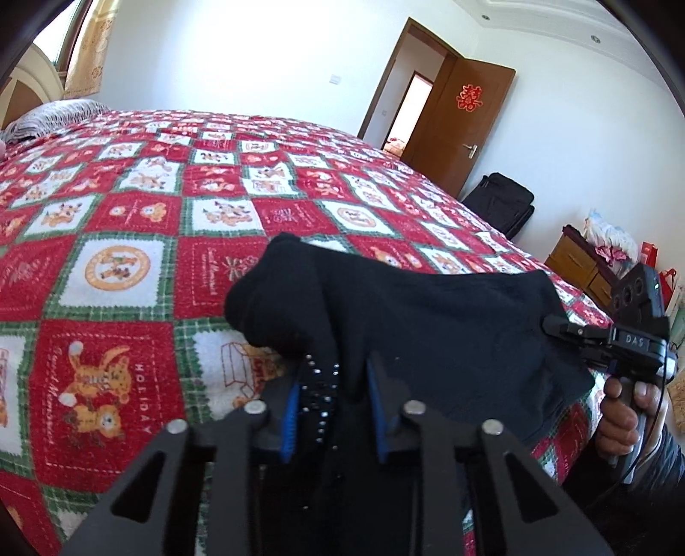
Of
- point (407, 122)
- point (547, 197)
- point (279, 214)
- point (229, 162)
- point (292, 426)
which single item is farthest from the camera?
point (407, 122)

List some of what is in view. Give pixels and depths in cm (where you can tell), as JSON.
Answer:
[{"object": "open brown door", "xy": [467, 124], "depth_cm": 197.6}, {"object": "wooden cabinet", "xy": [578, 261]}, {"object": "black pants", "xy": [437, 317], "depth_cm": 17.1}, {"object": "black suitcase", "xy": [501, 201], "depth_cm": 185.3}]

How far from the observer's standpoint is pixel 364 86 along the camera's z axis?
189.3 cm

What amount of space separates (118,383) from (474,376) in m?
0.206

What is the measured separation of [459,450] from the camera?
0.062m

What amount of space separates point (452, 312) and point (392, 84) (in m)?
4.639

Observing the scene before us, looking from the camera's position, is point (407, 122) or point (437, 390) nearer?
point (437, 390)

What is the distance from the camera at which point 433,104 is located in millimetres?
2275

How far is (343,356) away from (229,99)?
2.336m

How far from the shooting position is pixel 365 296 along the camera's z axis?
0.145 metres

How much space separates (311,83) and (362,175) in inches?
77.90

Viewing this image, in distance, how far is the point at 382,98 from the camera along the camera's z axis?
3.359m

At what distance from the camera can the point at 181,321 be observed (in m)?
0.134

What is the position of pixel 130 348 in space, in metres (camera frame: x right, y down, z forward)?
(-0.107, 0.029, 0.105)

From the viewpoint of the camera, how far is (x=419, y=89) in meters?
3.390

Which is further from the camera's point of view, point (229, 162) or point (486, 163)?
point (486, 163)

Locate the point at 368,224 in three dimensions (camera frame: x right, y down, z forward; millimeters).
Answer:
(44, -88, 329)

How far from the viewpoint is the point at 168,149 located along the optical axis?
350mm
